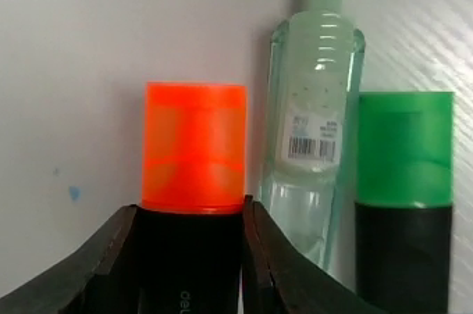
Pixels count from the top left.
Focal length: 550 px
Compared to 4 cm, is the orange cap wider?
No

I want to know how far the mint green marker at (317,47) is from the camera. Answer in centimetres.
15.6 cm

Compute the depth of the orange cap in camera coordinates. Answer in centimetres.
13.2 cm

